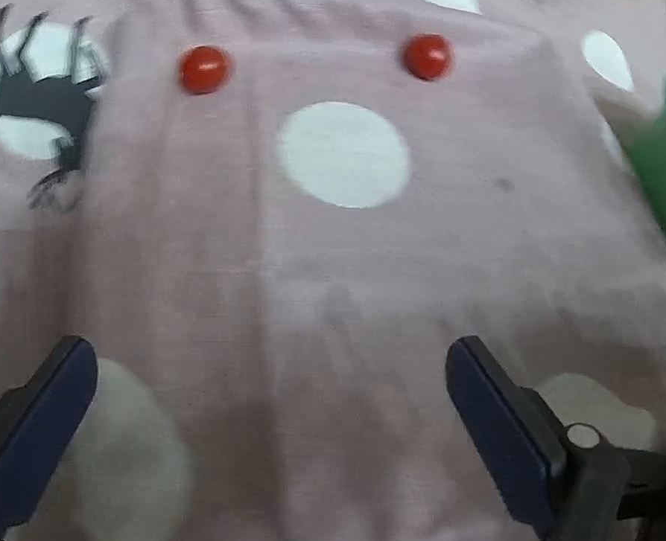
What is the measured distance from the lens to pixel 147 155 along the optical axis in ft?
0.569

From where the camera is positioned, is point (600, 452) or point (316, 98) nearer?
point (600, 452)

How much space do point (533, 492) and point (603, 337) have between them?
16.8 cm

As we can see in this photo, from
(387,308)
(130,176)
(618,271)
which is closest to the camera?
(130,176)

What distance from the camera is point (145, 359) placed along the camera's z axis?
0.479 feet

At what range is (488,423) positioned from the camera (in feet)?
0.305

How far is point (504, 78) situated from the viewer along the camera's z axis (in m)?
0.274

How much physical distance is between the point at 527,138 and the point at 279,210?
16.3 cm

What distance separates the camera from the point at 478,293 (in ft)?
0.682

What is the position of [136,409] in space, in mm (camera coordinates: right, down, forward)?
(-62, 47, 134)

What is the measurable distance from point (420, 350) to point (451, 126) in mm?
138

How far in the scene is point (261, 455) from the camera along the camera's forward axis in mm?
140

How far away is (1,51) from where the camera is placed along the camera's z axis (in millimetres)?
155

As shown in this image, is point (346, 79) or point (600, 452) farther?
point (346, 79)

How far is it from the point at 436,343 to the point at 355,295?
41mm

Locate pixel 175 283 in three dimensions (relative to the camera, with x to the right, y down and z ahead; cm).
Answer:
(-6.2, 0.6, 17.4)

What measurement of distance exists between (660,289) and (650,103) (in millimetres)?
267

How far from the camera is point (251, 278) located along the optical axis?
7.31 inches

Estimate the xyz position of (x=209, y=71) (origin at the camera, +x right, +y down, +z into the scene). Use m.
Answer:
(-0.062, -0.102, 0.212)

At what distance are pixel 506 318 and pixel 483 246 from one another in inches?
1.52

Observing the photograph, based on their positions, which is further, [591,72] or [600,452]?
[591,72]

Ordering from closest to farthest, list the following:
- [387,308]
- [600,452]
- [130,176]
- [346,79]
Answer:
[600,452], [130,176], [387,308], [346,79]

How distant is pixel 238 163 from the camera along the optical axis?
0.691ft
